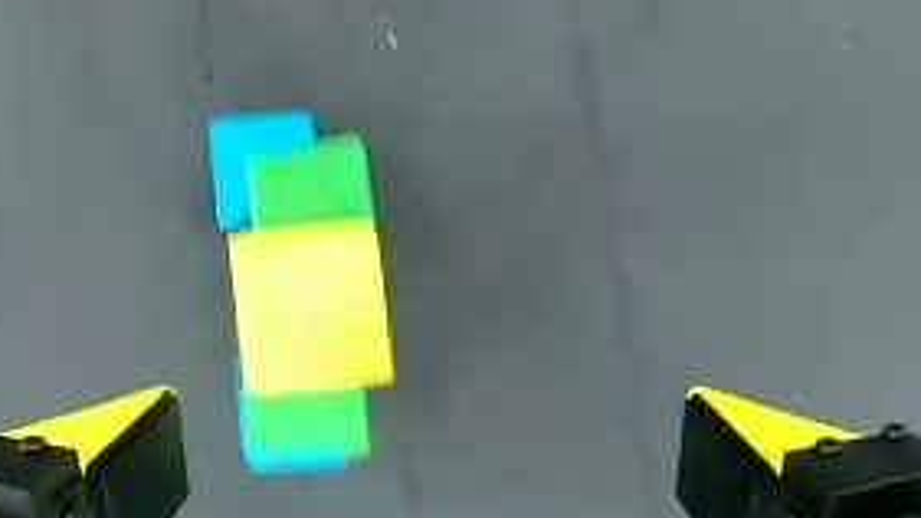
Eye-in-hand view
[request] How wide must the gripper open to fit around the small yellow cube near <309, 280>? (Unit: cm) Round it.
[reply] 3 centimeters.
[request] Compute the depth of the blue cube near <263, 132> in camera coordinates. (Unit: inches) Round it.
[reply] 8 inches.
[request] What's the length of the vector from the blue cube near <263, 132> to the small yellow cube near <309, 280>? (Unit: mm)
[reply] 72 millimeters.
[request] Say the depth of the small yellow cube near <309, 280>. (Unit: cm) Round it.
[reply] 13 centimeters.
